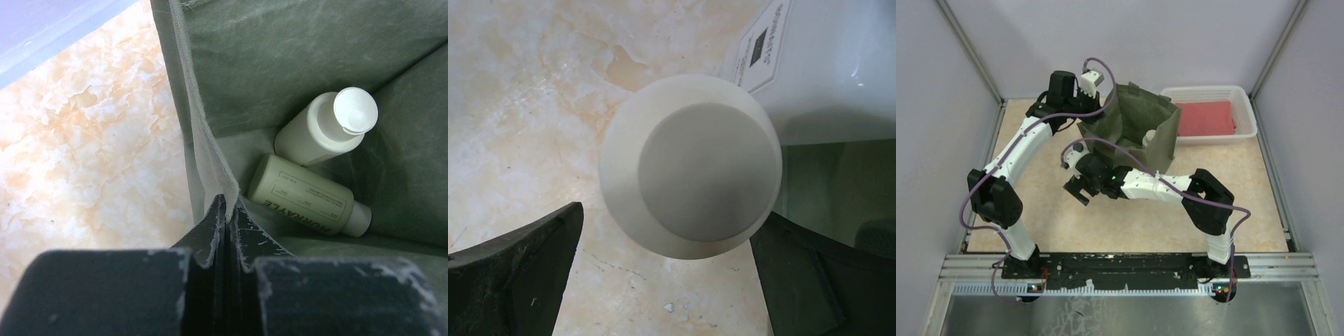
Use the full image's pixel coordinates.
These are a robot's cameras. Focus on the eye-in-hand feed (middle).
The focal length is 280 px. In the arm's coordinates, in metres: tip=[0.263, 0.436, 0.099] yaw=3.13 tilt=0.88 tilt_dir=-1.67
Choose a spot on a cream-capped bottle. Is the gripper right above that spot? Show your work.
Cream-capped bottle: pixel (690, 168)
Spot straight below the gripper: (665, 207)
Error right in the image ≈ 0.001 m
Error up in the image ≈ 0.021 m
Image right, in the arm's axes = (cos(yaw), sin(yaw)) = (cos(3.13), sin(3.13)) = (-1.000, 0.012)
Image up, in the arm's axes = (-sin(yaw), cos(yaw)) = (-0.012, -1.000)
Move = error right × image right + error up × image up = 0.001 × (-1.000, 0.012) + 0.021 × (-0.012, -1.000) = (-0.001, -0.021) m
Goal = tip + move = (0.263, 0.436) + (-0.001, -0.021) = (0.262, 0.415) m
Distance to move = √((-0.001)² + (-0.021)²) = 0.021 m
Lined up (within 0.02 m)? 0.021 ≥ 0.02, so no
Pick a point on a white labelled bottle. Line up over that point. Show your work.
White labelled bottle: pixel (825, 63)
Spot straight below the gripper: (665, 207)
Error right in the image ≈ 0.043 m
Error up in the image ≈ 0.054 m
Image right, in the arm's axes = (cos(yaw), sin(yaw)) = (cos(3.13), sin(3.13)) = (-1.000, 0.012)
Image up, in the arm's axes = (-sin(yaw), cos(yaw)) = (-0.012, -1.000)
Move = error right × image right + error up × image up = 0.043 × (-1.000, 0.012) + 0.054 × (-0.012, -1.000) = (-0.044, -0.053) m
Goal = tip + move = (0.263, 0.436) + (-0.044, -0.053) = (0.219, 0.383) m
Distance to move = √((-0.044)² + (-0.053)²) = 0.069 m
Lined up before the move (within 0.02 m)? 0.069 ≥ 0.02, so no
